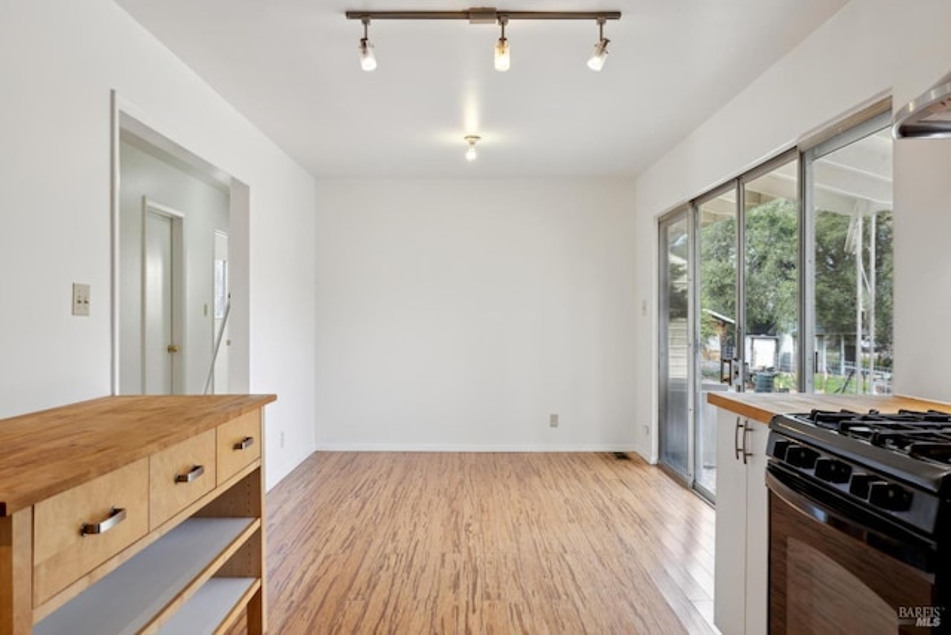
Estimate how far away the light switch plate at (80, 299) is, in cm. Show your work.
Edges: (80, 283), (80, 316)
Actual size ≈ 12.5 cm
Apparent size = 316 - 283 = 33 px
Focal length ≈ 510 px
Depth = focal length × actual size / apparent size = 510 × 12.5 / 33 = 193.2 cm
